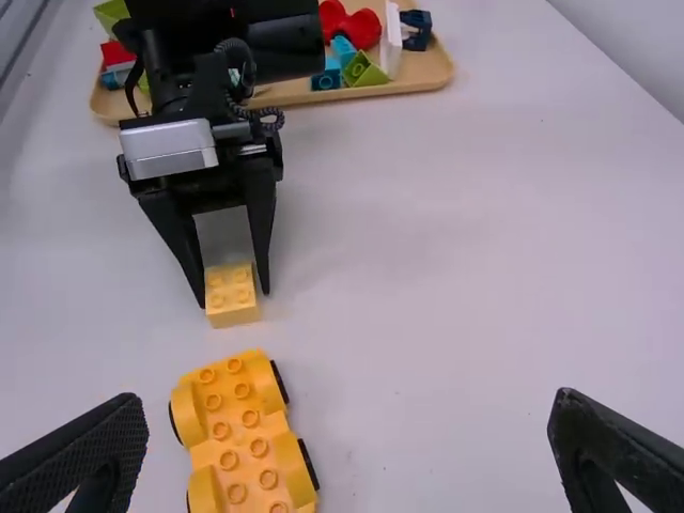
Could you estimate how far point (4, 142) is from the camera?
39.9 centimeters.
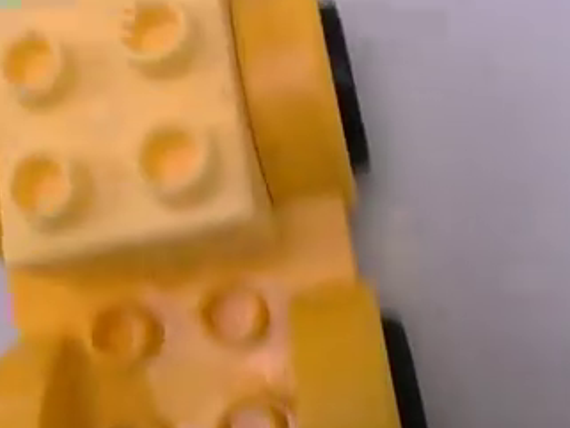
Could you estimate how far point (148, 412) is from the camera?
9.3 centimeters.
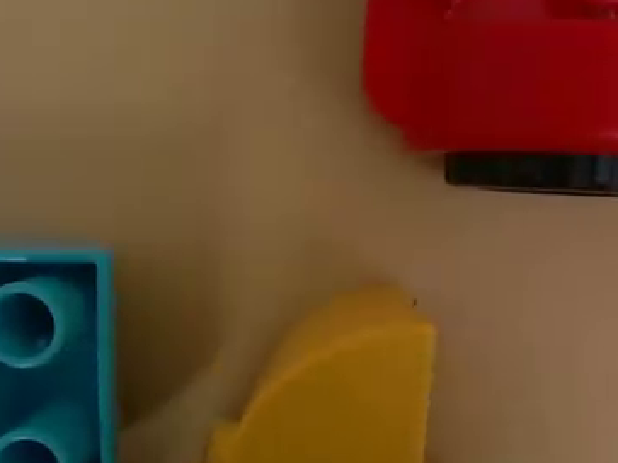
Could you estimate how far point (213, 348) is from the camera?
9.6 centimeters.
